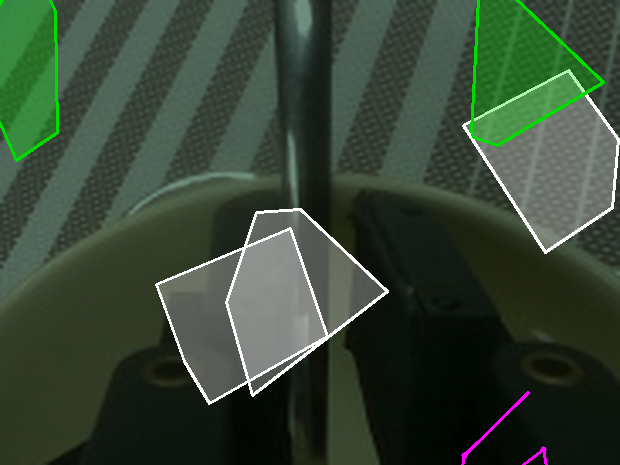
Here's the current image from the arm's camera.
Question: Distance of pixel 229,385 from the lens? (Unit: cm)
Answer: 6.7

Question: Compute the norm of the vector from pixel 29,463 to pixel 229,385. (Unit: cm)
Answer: 6.2

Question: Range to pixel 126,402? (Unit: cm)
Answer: 6.4

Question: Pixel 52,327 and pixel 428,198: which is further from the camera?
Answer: pixel 52,327

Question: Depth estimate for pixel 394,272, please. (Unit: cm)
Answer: 8.0

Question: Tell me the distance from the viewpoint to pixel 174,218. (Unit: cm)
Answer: 10.3

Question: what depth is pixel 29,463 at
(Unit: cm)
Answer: 11.3

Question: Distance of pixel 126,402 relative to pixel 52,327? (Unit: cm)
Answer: 5.9

